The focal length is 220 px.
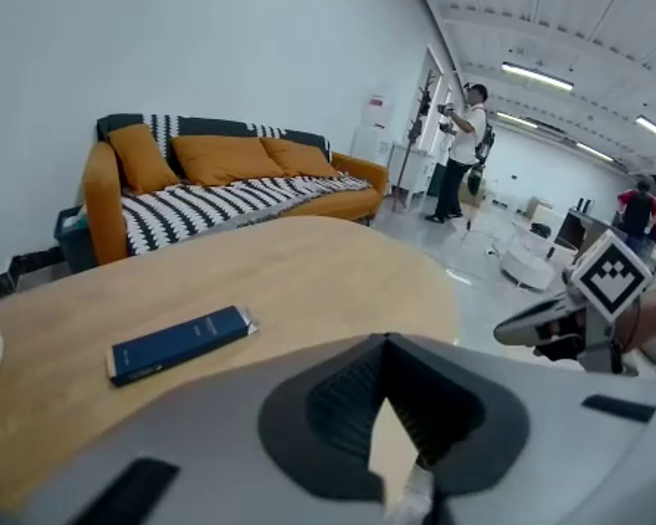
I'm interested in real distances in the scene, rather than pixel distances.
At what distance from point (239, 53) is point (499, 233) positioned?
3548 millimetres

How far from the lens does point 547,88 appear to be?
1.94 metres

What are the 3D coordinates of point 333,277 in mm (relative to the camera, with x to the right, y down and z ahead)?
(9, 28, 423)

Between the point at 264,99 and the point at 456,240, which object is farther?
the point at 456,240

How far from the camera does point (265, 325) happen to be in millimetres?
306

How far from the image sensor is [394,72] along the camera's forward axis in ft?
6.24

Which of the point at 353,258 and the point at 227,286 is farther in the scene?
the point at 353,258

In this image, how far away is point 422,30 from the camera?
5.774ft

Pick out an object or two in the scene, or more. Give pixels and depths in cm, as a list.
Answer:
- orange sofa (228, 184): 93.0 cm

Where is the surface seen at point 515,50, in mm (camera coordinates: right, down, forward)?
(2607, -3120, 1595)

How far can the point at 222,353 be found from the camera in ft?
0.85

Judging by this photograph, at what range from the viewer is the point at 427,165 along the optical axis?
109.18 inches

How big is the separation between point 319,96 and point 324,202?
101.8cm

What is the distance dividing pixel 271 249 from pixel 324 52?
67.01 inches

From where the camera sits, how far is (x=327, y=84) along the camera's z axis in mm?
1445

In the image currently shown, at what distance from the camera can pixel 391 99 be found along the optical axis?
5.859 ft

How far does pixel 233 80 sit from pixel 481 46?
3.84 m
